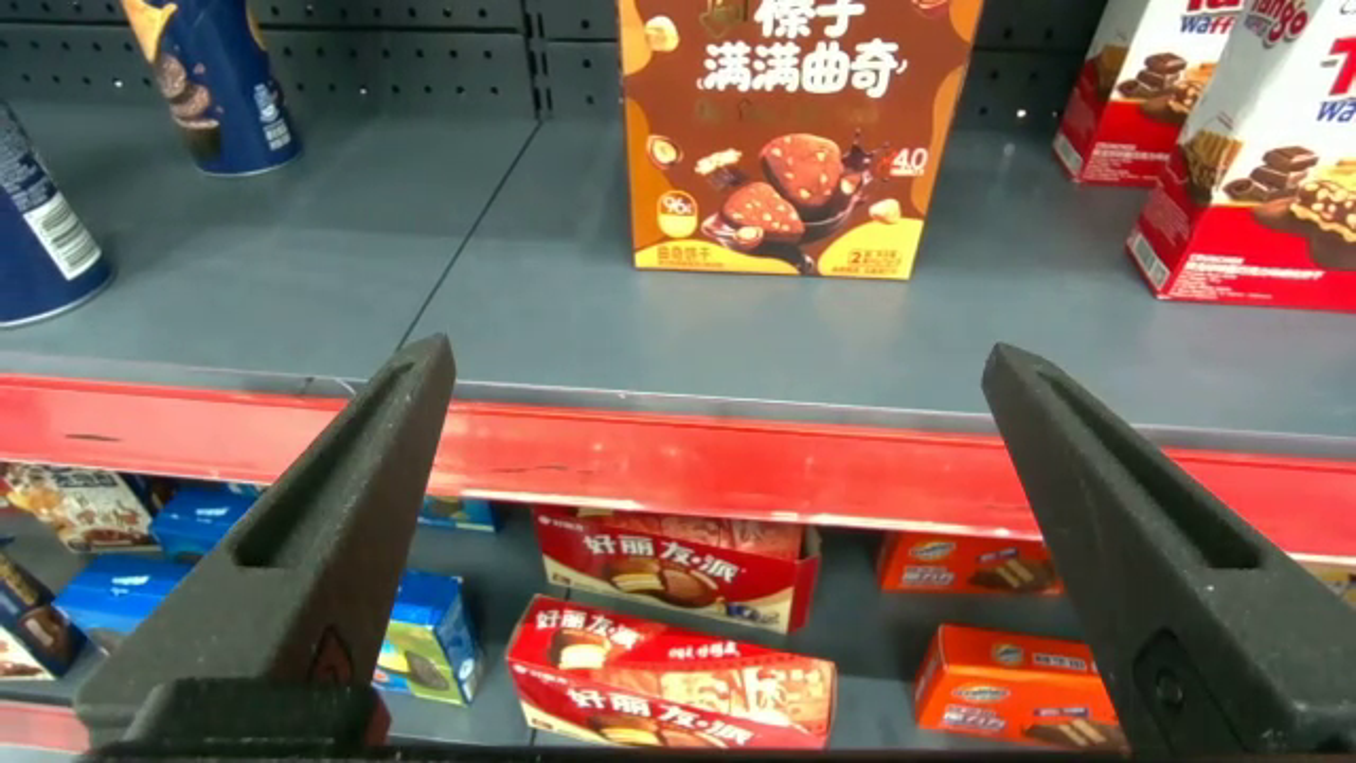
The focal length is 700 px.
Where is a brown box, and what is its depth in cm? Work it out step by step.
Location: (801, 138)
Edges: (628, 139), (943, 139)
Span in the image = 943 - 628 = 315 px
Actual span ≈ 13.2 cm
Depth = focal length × actual span / span in the image = 700 × 13.2 / 315 = 29.3 cm
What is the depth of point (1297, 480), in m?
0.257
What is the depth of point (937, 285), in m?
0.336
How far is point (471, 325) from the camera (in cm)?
31.3
